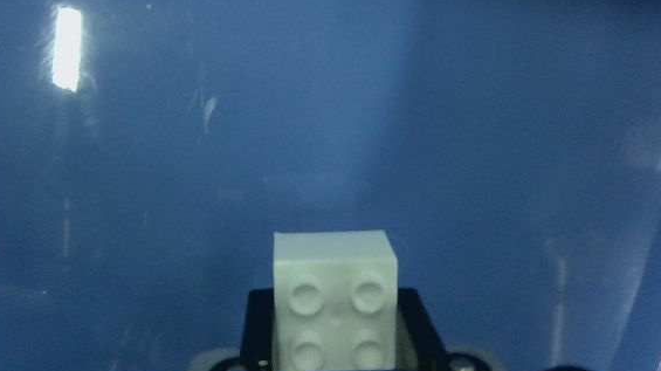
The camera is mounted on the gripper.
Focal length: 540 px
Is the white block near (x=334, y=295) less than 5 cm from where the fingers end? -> Yes.
